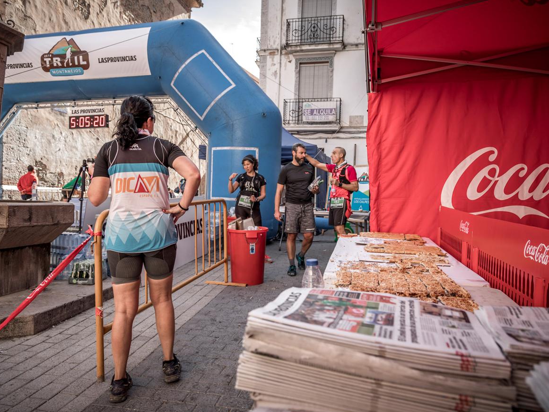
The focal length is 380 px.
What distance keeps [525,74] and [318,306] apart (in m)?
5.13

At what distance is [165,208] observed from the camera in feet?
9.92

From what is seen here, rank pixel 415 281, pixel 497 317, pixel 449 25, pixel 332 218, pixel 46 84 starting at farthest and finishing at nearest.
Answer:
pixel 46 84
pixel 332 218
pixel 449 25
pixel 415 281
pixel 497 317

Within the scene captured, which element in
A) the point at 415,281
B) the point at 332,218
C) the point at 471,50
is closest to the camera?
the point at 415,281

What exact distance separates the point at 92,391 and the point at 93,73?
10819mm

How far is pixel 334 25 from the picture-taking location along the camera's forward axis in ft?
74.1

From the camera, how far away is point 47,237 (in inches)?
193

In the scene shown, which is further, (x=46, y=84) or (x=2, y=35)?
(x=46, y=84)

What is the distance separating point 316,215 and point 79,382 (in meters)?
9.17

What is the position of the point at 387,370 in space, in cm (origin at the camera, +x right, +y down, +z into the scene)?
(28, 41, 96)

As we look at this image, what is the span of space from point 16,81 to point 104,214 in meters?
11.7

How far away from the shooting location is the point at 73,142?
65.1 ft

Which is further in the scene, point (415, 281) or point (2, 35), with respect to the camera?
point (2, 35)

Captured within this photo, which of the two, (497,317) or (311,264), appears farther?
(311,264)

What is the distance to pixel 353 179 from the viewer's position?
690 centimetres

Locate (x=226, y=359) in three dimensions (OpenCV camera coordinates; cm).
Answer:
(-45, 141, 350)

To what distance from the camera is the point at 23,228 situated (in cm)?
438

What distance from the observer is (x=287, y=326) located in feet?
3.48

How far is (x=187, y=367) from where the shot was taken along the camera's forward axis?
3325mm

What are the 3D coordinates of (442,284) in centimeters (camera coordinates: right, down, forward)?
(97, 45, 224)

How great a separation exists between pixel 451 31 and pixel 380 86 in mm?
1371

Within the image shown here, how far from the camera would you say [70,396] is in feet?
9.38

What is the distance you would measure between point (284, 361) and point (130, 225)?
2110mm
